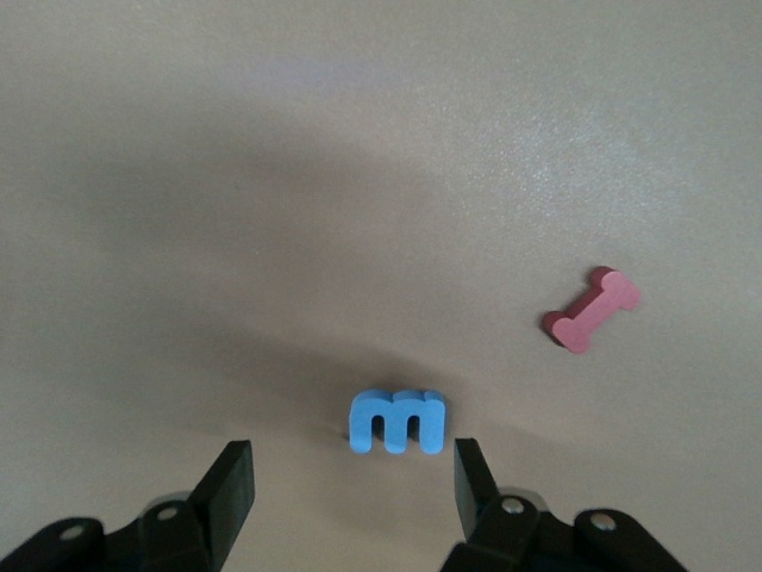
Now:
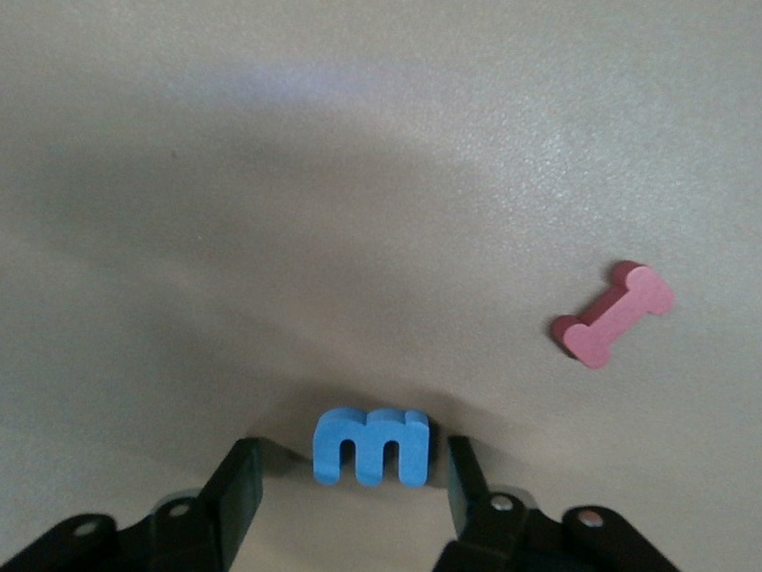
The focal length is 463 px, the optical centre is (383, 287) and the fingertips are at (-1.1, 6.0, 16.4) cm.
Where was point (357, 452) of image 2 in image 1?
[386, 425]
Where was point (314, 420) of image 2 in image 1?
[350, 399]
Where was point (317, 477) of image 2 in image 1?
[352, 446]
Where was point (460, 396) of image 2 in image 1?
[469, 378]
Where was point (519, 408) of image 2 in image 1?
[517, 387]
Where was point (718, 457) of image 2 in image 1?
[682, 424]
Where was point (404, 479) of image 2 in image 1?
[424, 447]
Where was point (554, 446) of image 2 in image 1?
[546, 419]
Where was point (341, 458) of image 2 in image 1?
[372, 430]
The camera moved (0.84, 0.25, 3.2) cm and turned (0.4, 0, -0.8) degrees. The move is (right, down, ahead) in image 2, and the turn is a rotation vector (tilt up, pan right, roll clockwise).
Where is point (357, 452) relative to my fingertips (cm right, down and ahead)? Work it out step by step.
Match in image 1: (386, 425)
Lens distortion: small
With the camera's turn undone = (386, 425) rotated by (-0.4, 0, 0.8) degrees = (384, 429)
Parallax in x = 384 - 357 = 27 px
Pixels from centre = 384 - 383 = 1 px
Depth = (focal length · move right - pixels from centre · move ahead) / parallax = (463 · 0.84 - 1 · 3.2) / 27 = (388.92 - 3.2) / 27 = 385.72 / 27 = 14.3 cm
Right of the camera = (x - centre x) · depth / focal length = (357 - 383) · 14.3 / 463 = -0.8 cm
Down from the camera = (y - centre y) · depth / focal length = (452 - 287) · 14.3 / 463 = 5.1 cm
From the fingertips = (right, down, depth) - fingertips = (-0.8, 5.1, 14.3) - (-1.1, 6.0, 16.4) = (0.3, -0.9, -2.1) cm
Between the fingers? maybe
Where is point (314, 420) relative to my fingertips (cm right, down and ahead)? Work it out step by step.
Match in image 1: (350, 399)
Lens distortion: small
With the camera's turn undone = (350, 399) rotated by (-0.4, 0, 0.8) degrees = (348, 402)
Parallax in x = 348 - 314 = 34 px
Pixels from centre = 348 - 383 = -35 px
Depth = (focal length · move right - pixels from centre · move ahead) / parallax = (463 · 0.84 - (-35) · 3.2) / 34 = (388.92 - (-112)) / 34 = 500.92 / 34 = 14.7 cm
Right of the camera = (x - centre x) · depth / focal length = (314 - 383) · 14.7 / 463 = -2.2 cm
Down from the camera = (y - centre y) · depth / focal length = (420 - 287) · 14.7 / 463 = 4.2 cm
From the fingertips = (right, down, depth) - fingertips = (-2.2, 4.2, 14.7) - (-1.1, 6.0, 16.4) = (-1.1, -1.8, -1.7) cm
Between the fingers? no
